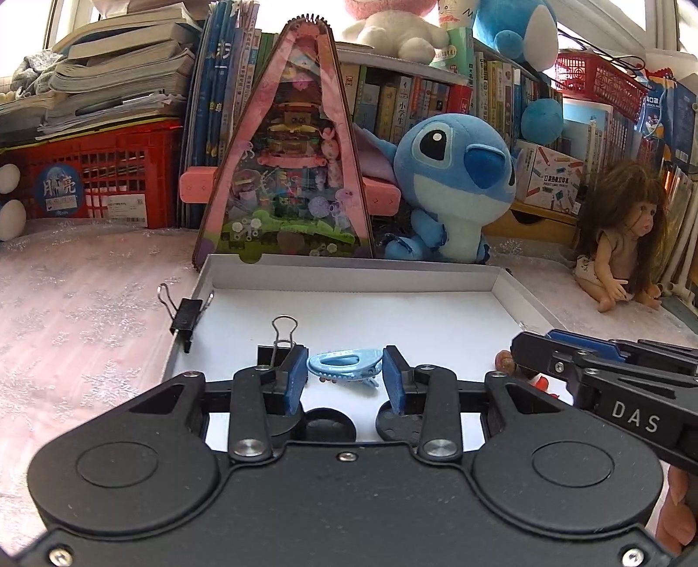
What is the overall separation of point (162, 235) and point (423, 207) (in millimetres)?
302

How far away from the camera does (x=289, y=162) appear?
0.288m

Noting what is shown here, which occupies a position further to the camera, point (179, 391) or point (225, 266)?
point (225, 266)

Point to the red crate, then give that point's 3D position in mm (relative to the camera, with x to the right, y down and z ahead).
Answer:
[130, 174], at (-268, -125, 324)

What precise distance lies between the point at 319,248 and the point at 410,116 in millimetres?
237

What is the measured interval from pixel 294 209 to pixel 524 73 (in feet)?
1.479

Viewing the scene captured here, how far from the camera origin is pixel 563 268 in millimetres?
454

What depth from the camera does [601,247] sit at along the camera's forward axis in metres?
0.398

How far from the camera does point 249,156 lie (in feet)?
0.887

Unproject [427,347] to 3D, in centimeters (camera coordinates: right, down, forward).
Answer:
(6.5, 5.9, 25.2)

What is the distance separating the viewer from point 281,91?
244mm

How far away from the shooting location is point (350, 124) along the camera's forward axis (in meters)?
0.257

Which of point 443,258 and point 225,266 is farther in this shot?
point 443,258

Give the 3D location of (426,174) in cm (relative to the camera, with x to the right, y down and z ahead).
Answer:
(7.9, -10.0, 30.7)

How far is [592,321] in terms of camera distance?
1.083ft

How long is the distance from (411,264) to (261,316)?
150mm

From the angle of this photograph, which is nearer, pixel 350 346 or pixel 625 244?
pixel 350 346

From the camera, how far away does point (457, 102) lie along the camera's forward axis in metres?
0.372
